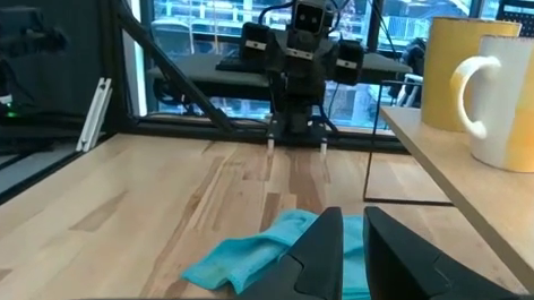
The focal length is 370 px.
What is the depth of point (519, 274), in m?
0.181
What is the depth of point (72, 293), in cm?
32.3
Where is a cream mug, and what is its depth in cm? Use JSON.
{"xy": [527, 75], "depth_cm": 26.4}
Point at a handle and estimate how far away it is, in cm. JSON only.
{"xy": [477, 62], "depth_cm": 27.3}
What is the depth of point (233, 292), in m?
0.344
